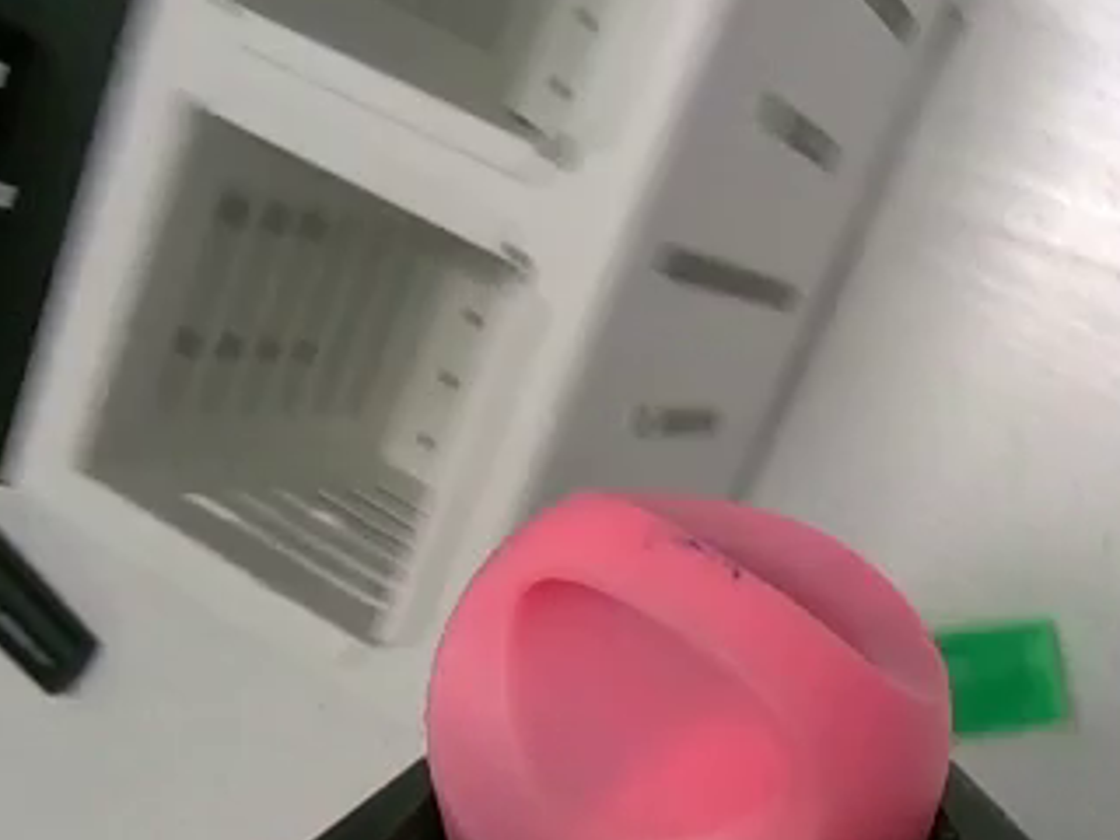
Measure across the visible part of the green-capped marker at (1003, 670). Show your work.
Physical size ≈ 2.5 cm
Edge pixels: (996, 625), (1013, 728)
Apparent size = √((1013 - 996)² + (728 - 625)²) = 104 px
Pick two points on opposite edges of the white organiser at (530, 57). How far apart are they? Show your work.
Physical size ≈ 15.1 cm
Edge pixels: (125, 65), (840, 265)
Apparent size = √((840 - 125)² + (265 - 65)²) = 742 px
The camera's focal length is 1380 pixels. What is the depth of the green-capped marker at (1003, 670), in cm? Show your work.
Depth = focal length · physical size / apparent size = 1380 · 2.5 / 104 = 33.2 cm
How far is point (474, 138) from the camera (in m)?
0.228
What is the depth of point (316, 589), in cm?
26.3
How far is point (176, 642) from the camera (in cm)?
42.4
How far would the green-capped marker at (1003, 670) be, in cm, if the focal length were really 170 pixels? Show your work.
Depth = focal length · physical size / apparent size = 170 · 2.5 / 104 = 4.1 cm
